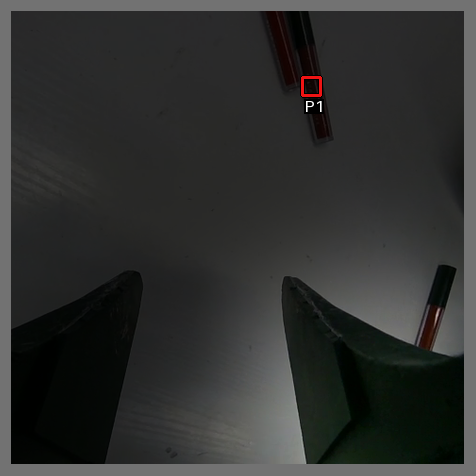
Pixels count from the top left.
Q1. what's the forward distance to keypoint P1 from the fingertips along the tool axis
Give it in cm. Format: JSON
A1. {"value_cm": 16}

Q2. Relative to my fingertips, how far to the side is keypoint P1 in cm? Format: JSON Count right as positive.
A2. {"right_cm": 6}

